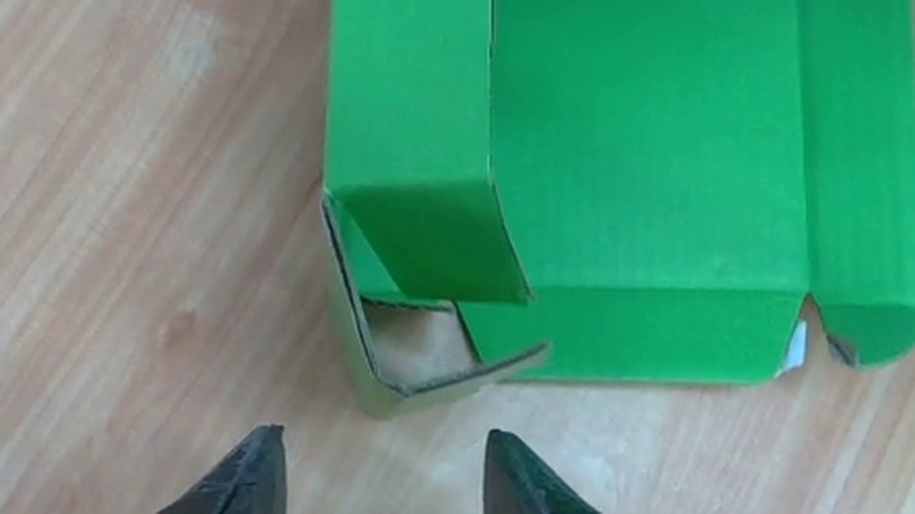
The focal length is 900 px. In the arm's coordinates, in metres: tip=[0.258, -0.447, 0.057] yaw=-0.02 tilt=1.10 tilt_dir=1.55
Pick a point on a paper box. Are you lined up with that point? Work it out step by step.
Paper box: pixel (626, 129)
Going straight down, the gripper lands at: (380, 469)
Gap right in the picture ≈ 0.053 m
Gap up in the picture ≈ 0.076 m
Picture right, in the arm's axes = (cos(yaw), sin(yaw)) = (cos(-0.02), sin(-0.02)) = (1.000, -0.020)
Picture up, in the arm's axes = (-sin(yaw), cos(yaw)) = (0.020, 1.000)
Move = gap right × picture right + gap up × picture up = 0.053 × (1.000, -0.020) + 0.076 × (0.020, 1.000) = (0.055, 0.075) m
New position = tip + move = (0.258, -0.447) + (0.055, 0.075) = (0.313, -0.372) m
Distance to move = √(0.055² + 0.075²) = 0.093 m
Lined up (within 0.02 m)? 0.093 ≥ 0.02, so no
